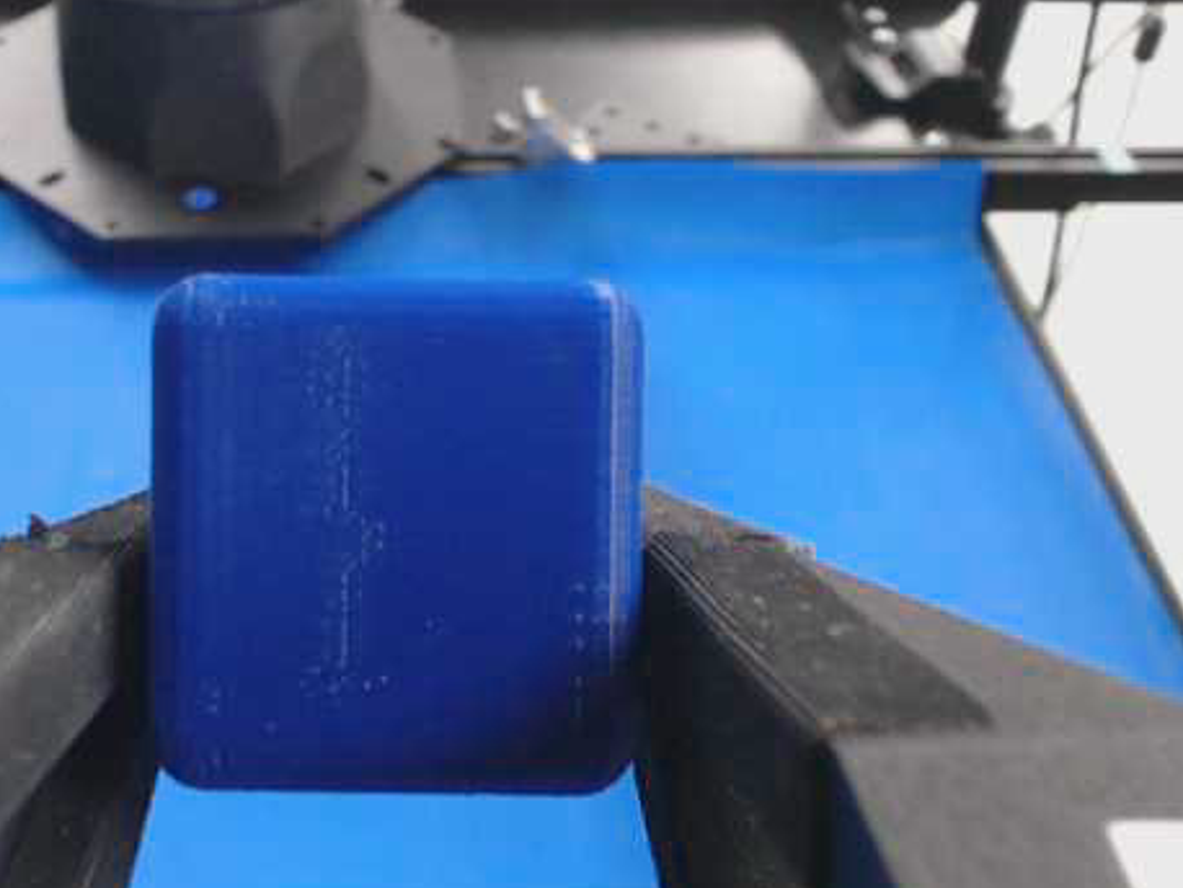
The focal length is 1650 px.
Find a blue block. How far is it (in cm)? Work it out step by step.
Pixel: (393, 463)
Opposite edges: (393, 791), (399, 283)
Span in pixels = √((399 - 393)² + (791 - 283)²) = 508 px
True span ≈ 4.0 cm
Distance from the camera = focal length · true span / span in pixels = 1650 · 4.0 / 508 = 13.0 cm
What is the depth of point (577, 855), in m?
0.47
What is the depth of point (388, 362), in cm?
12.7
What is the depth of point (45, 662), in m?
0.11
